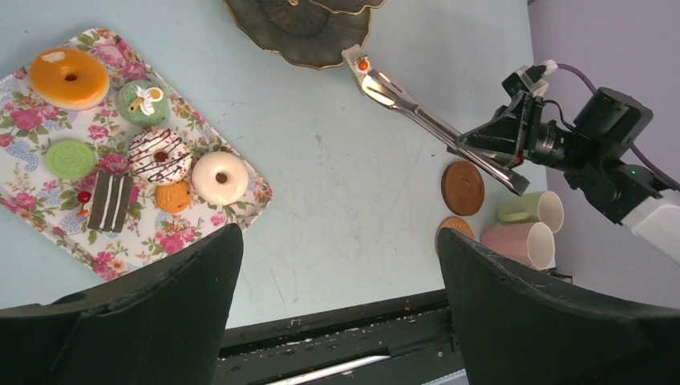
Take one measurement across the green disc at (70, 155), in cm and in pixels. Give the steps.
Actual size ≈ 4.3 cm
Opposite edges: (70, 140), (70, 179)
Apparent size = 179 - 140 = 39 px
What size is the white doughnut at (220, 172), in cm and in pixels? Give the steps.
Actual size ≈ 6.9 cm
Opposite edges: (201, 158), (240, 197)
Apparent size = √((240 - 201)² + (197 - 158)²) = 55 px
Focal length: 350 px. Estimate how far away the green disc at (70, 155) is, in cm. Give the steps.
Distance = focal length × actual size / apparent size = 350 × 4.3 / 39 = 38.6 cm
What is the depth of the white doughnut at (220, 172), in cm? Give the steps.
Distance = focal length × actual size / apparent size = 350 × 6.9 / 55 = 43.9 cm
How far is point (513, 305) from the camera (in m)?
0.082
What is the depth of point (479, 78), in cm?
74.9
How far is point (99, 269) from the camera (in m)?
0.382
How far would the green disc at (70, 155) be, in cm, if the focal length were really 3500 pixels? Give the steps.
Distance = focal length × actual size / apparent size = 3500 × 4.3 / 39 = 385.9 cm
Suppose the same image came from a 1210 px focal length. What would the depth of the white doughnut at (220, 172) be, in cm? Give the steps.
Distance = focal length × actual size / apparent size = 1210 × 6.9 / 55 = 151.8 cm
